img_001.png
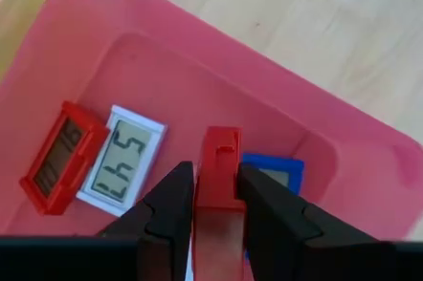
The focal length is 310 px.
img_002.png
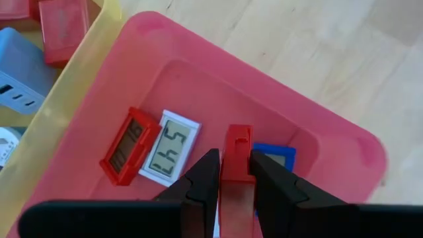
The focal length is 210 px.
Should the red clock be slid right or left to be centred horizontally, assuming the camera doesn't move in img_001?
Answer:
right
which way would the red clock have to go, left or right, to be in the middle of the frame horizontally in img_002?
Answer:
right
